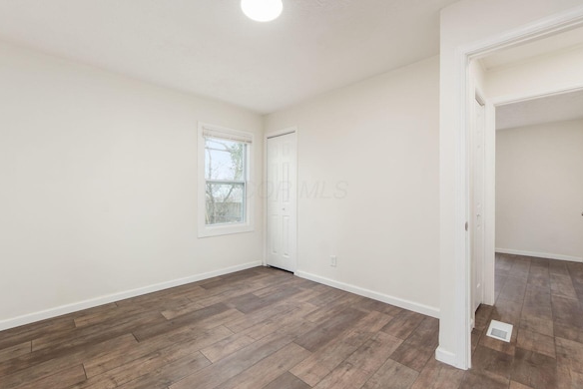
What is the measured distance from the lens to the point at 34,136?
2355 mm

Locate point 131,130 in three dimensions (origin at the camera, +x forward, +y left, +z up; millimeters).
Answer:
(2949, 1871, 752)

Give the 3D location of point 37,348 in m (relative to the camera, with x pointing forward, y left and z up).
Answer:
(2.00, 1.99, -1.21)

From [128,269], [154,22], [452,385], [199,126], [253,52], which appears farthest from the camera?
[199,126]

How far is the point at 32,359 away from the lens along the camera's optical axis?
6.13 feet

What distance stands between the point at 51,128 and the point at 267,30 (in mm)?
2275

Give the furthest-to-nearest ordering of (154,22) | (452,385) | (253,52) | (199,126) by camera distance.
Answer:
(199,126) > (253,52) > (154,22) > (452,385)

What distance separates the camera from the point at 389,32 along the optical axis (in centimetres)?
215

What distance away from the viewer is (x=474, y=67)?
2310mm

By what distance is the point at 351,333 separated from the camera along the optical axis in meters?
2.29

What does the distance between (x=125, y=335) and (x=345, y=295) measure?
2269 millimetres

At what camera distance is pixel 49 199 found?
245cm

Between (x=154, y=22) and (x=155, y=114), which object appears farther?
(x=155, y=114)

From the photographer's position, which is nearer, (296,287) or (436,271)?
(436,271)

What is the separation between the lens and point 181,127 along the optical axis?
11.0ft

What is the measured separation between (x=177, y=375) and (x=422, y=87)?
3210 millimetres

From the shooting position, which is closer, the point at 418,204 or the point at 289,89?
the point at 418,204

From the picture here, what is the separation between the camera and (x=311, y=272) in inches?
145

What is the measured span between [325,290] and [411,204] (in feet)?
4.86

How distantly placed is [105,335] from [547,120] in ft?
23.1

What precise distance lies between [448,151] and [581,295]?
297cm

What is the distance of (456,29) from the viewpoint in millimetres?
1818

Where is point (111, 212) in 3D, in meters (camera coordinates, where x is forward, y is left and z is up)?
(2.82, 2.00, -0.20)
